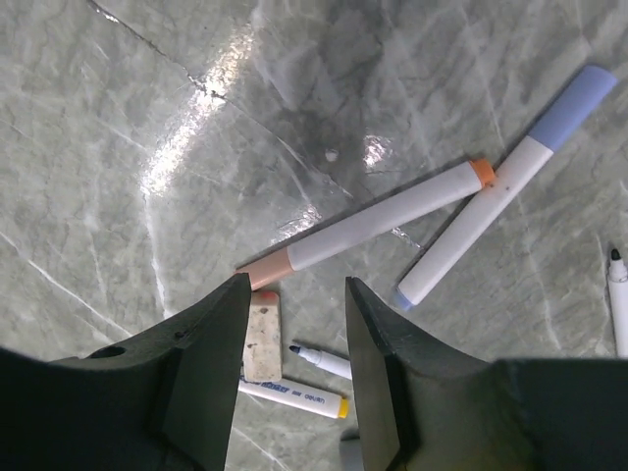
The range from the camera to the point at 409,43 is 13.8 centimetres.
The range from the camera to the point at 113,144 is 15.5 centimetres.
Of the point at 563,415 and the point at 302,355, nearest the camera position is the point at 563,415.
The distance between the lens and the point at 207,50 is 13.8 centimetres.
